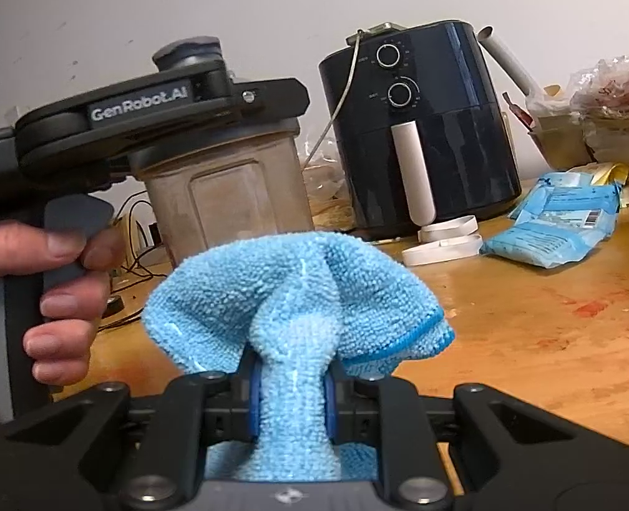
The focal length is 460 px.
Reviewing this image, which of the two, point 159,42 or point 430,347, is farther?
point 159,42

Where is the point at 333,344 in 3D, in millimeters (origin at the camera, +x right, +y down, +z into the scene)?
(5, 23, 119)

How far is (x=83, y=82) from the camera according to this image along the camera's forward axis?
1348mm

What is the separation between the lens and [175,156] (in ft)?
0.685

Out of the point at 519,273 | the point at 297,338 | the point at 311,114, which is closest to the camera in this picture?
the point at 297,338

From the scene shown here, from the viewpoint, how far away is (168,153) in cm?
20.8

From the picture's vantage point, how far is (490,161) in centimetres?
63.4

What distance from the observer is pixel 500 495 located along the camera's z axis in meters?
0.052

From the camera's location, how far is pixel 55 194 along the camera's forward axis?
0.612 ft

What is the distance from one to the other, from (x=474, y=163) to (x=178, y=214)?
0.517m

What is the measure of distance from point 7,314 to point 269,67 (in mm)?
1100

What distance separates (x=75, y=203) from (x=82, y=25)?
1.486m

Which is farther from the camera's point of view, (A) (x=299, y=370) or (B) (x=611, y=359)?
(B) (x=611, y=359)

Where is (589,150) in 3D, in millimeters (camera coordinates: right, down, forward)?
(465, -171, 668)

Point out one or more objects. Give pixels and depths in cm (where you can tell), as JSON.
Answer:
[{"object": "blue packet", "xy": [563, 219]}, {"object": "wooden table", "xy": [599, 370], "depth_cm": 21.1}, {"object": "black air fryer", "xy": [419, 131], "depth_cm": 62.2}, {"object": "bunched light blue microfibre cloth", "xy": [296, 307], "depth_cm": 12.1}]

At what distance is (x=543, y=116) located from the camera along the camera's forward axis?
26.93 inches

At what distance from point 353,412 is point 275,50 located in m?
1.178

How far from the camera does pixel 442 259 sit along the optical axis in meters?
0.506
